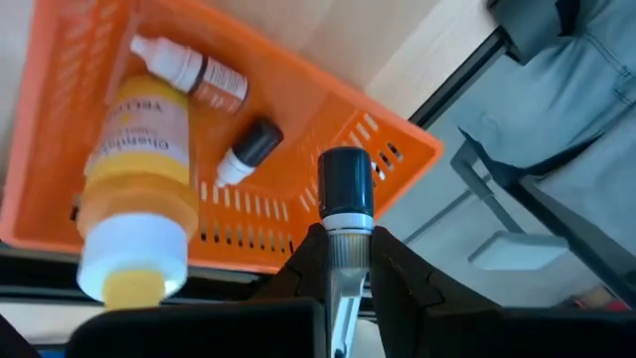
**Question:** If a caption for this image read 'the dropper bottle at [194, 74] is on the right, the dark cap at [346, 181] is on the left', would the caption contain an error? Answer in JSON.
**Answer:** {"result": "yes"}

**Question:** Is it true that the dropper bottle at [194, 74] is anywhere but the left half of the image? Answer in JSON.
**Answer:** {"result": "no"}

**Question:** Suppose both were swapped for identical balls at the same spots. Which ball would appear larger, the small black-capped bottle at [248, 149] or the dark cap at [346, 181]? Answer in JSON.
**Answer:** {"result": "the dark cap"}

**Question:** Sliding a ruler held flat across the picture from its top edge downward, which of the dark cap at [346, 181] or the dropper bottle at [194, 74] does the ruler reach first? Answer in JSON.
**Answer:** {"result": "the dropper bottle"}

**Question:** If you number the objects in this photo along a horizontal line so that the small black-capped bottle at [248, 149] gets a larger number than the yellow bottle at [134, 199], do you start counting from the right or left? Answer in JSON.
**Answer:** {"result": "left"}

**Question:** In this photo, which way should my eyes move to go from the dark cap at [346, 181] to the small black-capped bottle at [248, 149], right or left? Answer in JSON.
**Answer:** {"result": "left"}

